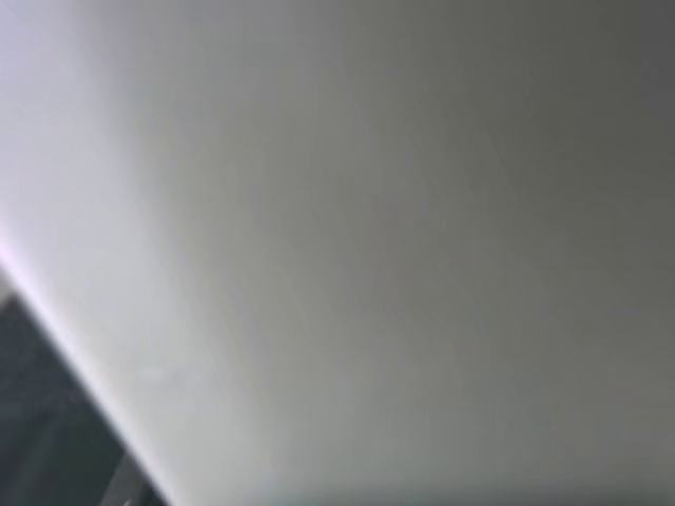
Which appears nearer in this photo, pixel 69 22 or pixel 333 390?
pixel 69 22

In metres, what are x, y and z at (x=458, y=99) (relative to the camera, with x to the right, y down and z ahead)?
(0.026, -0.034, 0.095)

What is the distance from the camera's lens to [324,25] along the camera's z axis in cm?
9.1

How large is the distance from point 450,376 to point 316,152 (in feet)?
0.25

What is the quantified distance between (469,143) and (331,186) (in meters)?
0.03

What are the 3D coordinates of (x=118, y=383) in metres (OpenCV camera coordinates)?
(-0.074, 0.044, 0.140)

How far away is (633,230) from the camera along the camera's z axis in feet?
0.35

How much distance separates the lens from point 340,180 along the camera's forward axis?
0.343 ft

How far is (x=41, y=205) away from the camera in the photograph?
116 mm

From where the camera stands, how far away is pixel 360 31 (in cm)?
9.1

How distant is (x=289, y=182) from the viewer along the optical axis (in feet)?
0.35

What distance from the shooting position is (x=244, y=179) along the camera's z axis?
10.7cm

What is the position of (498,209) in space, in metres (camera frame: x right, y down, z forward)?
(0.038, -0.010, 0.105)

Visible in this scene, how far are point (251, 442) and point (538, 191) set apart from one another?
4.63 inches

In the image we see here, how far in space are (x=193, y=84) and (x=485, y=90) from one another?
66 mm

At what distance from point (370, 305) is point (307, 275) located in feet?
0.06

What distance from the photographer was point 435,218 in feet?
0.35

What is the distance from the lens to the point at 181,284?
12.1cm

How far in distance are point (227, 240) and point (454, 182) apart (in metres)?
0.06

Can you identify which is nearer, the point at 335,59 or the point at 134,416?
the point at 335,59

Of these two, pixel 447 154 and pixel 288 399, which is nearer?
pixel 447 154
